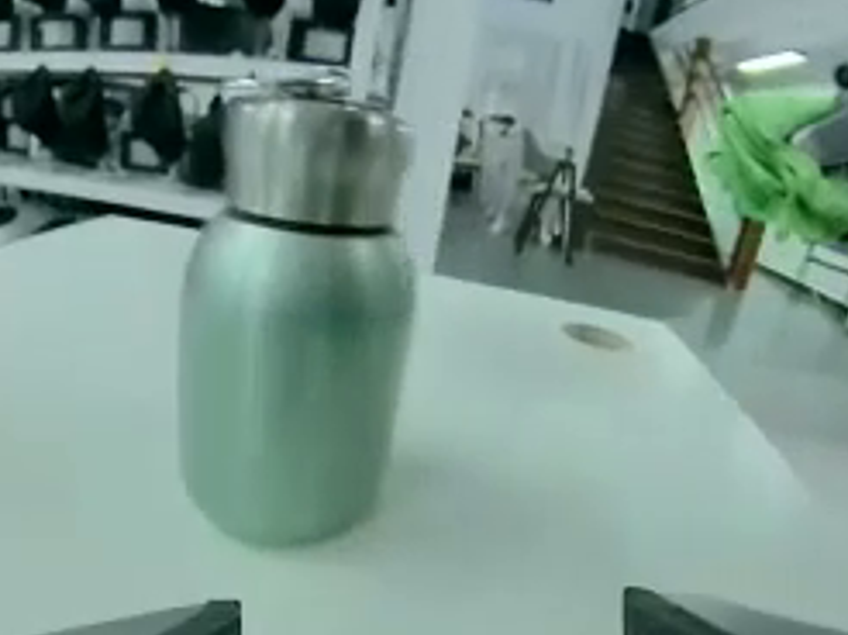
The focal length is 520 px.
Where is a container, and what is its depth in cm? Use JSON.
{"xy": [291, 312], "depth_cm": 13.9}
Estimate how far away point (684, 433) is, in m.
0.289
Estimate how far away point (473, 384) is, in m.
0.302
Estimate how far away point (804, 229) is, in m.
0.263
